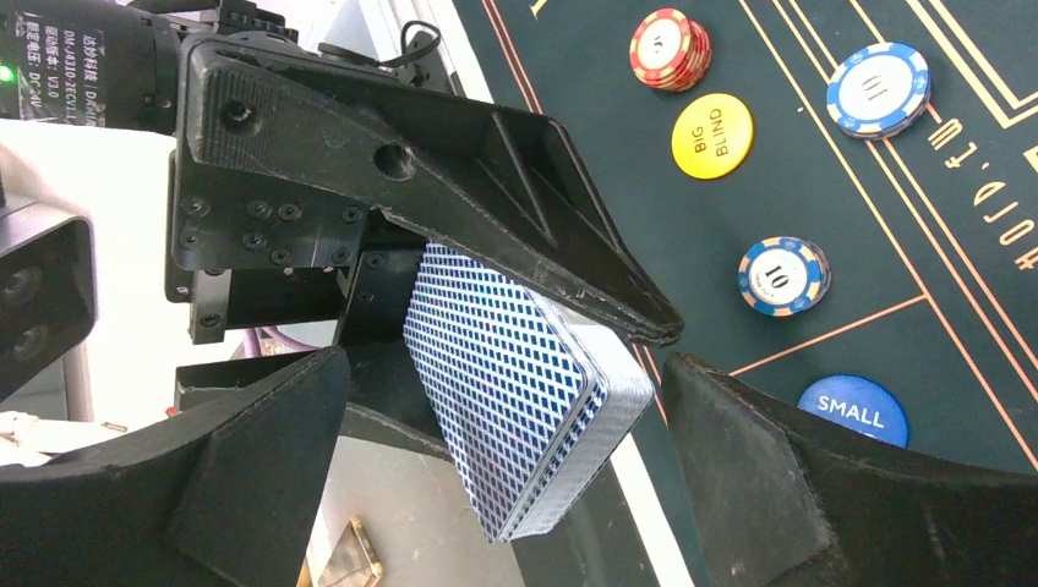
Prompt: I'm wondering whether the yellow button at (711, 140) is less wide than 0.02 meters. Answer yes or no.
Response: no

Prompt: What is the depth value of the yellow button at (711, 140) (meters)? No need to be exact. Reply in plain English.
Response: It's about 0.31 meters away.

